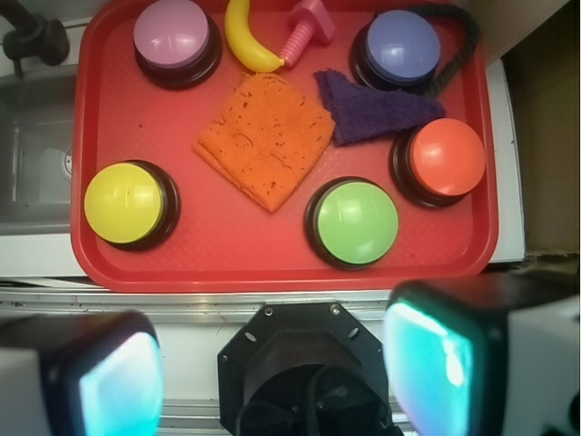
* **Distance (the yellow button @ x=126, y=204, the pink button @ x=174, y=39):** 15 cm
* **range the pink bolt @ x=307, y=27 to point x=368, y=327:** 29 cm
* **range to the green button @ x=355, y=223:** 26 cm
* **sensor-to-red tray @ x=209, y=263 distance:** 29 cm
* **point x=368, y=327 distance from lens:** 29 cm
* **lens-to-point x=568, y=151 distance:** 25 cm
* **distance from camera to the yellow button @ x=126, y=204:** 25 cm
